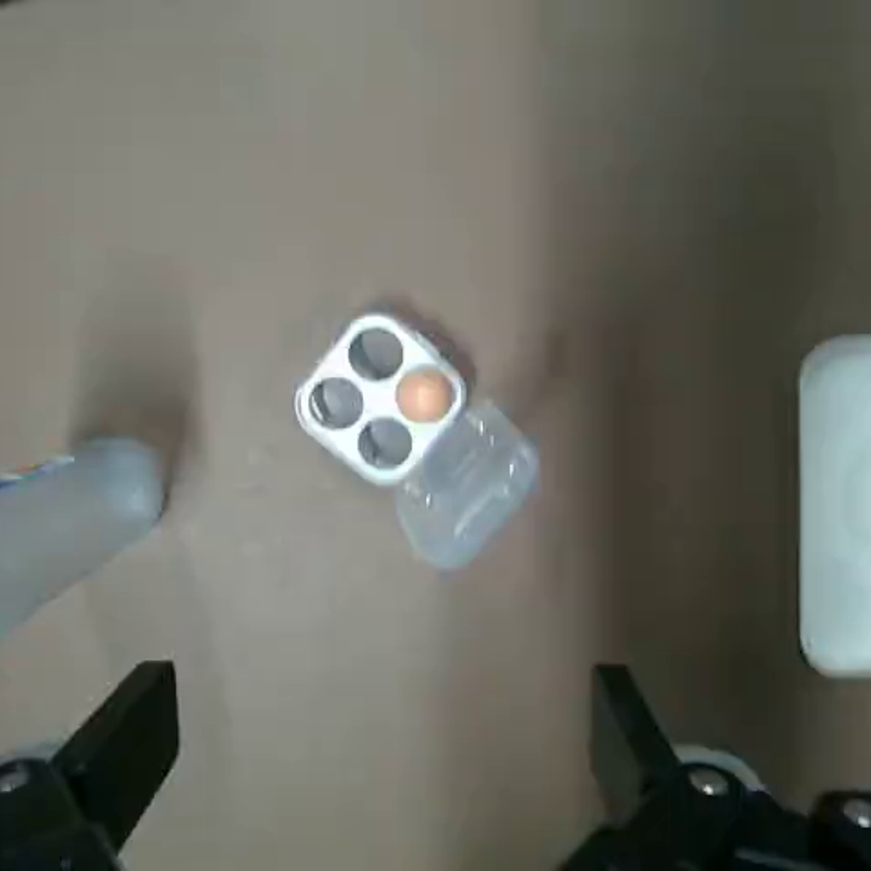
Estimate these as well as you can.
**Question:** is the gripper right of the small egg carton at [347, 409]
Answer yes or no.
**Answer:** Yes.

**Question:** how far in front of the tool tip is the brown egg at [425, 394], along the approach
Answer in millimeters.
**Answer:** 344 mm.

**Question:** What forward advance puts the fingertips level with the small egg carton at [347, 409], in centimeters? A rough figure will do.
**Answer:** 38 cm.

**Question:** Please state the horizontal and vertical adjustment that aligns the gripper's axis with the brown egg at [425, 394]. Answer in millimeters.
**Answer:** Right 2 mm, then up 43 mm.

